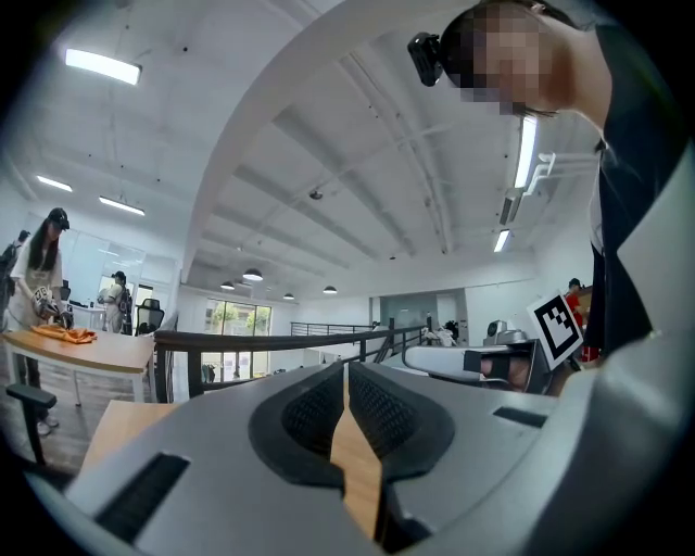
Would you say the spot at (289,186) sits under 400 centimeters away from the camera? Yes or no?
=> yes
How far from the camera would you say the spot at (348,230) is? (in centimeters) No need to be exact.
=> 498 centimeters
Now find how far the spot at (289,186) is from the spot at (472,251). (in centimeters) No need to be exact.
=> 584 centimeters
